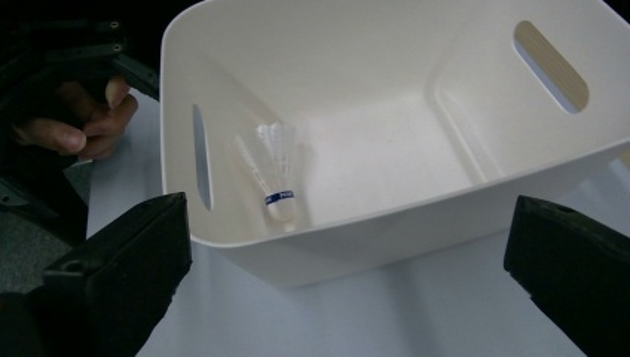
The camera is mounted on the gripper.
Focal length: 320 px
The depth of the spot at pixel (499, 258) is 26.6 cm.
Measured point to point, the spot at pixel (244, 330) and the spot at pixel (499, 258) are 21.8 cm apart.
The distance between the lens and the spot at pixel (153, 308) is 7.2 cm.
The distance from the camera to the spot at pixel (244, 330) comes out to 25.7 cm.
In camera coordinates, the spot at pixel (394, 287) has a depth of 26.3 cm.
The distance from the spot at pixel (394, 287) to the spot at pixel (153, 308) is 22.5 cm.
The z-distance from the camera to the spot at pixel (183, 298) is 27.2 cm.
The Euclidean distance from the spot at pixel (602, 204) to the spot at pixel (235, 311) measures 32.8 cm.
